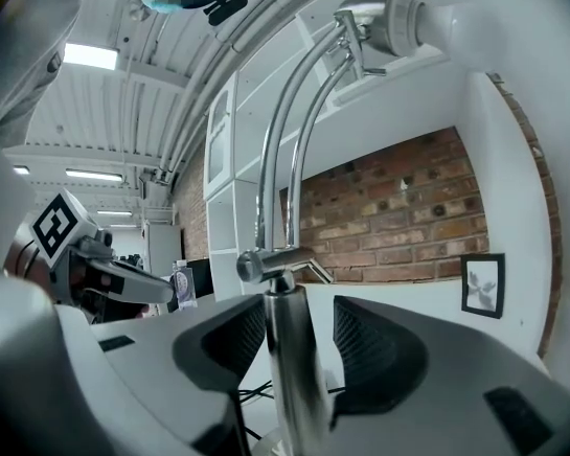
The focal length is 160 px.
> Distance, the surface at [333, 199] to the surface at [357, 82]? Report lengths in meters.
Best guess: 0.425 m.
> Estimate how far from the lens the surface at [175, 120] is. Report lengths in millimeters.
It's 1403 mm away.
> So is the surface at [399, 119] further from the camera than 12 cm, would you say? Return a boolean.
True
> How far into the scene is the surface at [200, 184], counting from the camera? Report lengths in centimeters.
About 178.9 cm.
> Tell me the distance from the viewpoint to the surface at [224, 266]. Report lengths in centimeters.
Roughly 72.2 cm from the viewpoint.
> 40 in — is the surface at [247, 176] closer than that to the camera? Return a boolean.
True
